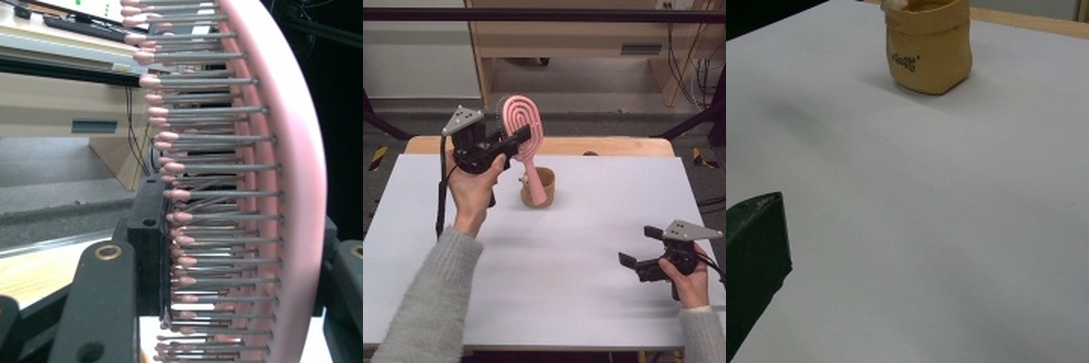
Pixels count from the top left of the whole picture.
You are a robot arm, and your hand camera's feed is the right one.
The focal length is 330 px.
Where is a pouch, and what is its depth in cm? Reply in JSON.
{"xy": [928, 47], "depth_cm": 28.1}
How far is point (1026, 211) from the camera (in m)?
0.20
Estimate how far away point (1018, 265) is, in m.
0.17
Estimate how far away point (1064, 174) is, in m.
0.21
